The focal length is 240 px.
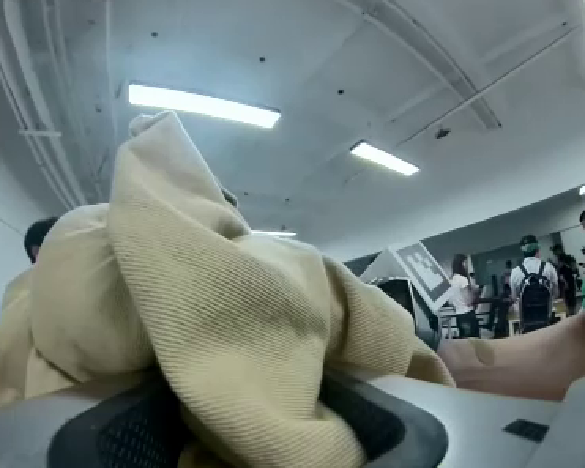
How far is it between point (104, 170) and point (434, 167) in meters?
5.49

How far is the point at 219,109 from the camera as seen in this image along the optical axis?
66.67 inches

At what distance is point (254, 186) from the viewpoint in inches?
193.99

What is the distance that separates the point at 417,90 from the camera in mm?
2631

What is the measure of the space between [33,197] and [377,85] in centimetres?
427.1

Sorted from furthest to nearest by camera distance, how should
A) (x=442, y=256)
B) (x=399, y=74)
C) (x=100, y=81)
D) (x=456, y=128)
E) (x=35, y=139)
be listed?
1. (x=442, y=256)
2. (x=456, y=128)
3. (x=399, y=74)
4. (x=100, y=81)
5. (x=35, y=139)

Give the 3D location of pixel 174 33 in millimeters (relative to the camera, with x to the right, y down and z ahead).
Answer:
(-958, -1824, 1615)

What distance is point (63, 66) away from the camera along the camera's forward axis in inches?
46.30

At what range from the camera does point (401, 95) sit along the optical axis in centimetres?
272.3

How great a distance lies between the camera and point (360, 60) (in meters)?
2.24

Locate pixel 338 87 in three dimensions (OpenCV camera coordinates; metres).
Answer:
(0.577, -1.700, 2.600)

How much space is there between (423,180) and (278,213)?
3355mm

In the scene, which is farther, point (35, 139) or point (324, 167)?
point (324, 167)

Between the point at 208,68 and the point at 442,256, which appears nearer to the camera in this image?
the point at 208,68

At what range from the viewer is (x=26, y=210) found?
1628 millimetres

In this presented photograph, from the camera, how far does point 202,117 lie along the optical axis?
2.77m

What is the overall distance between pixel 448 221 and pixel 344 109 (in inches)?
93.75

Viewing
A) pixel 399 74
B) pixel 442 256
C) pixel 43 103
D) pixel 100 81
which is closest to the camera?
pixel 43 103

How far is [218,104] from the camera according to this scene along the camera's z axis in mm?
1644

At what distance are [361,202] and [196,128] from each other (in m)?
3.49

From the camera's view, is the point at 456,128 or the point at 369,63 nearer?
the point at 369,63

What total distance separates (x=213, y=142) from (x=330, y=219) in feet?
11.10

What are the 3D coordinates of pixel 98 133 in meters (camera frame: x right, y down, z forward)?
(-2.609, -1.474, 2.510)
